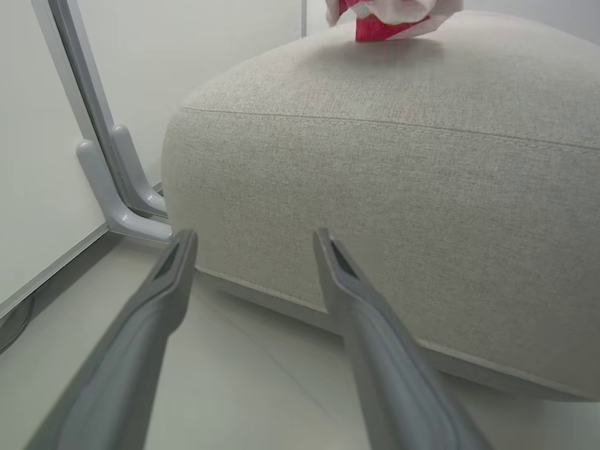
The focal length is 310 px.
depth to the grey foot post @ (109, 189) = 55 cm
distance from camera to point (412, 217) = 26 cm
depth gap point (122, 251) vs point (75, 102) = 16 cm
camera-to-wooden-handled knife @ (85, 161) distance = Not in this picture
